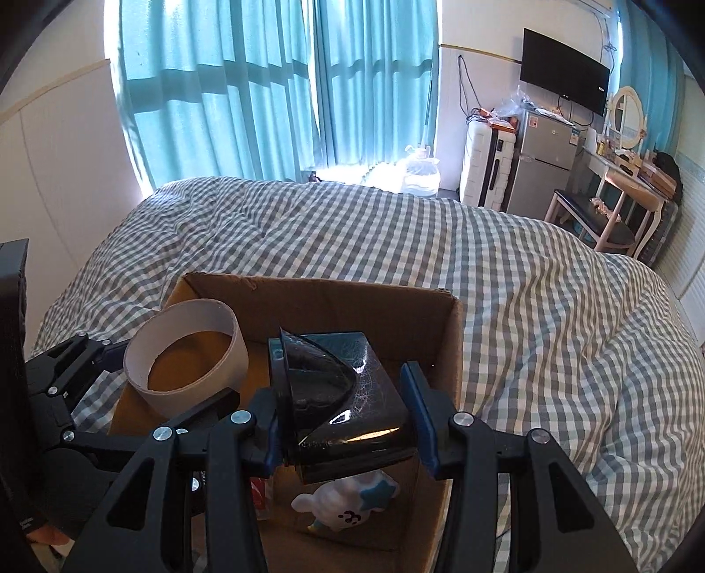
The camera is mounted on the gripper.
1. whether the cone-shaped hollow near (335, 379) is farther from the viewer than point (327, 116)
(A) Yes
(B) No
B
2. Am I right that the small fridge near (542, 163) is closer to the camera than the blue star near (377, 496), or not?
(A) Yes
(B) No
B
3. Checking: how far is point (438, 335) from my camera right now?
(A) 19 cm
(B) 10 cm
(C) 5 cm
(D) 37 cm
A
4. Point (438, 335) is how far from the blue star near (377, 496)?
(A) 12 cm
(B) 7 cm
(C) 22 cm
A
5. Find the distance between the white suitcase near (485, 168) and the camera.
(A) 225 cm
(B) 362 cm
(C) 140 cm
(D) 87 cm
C
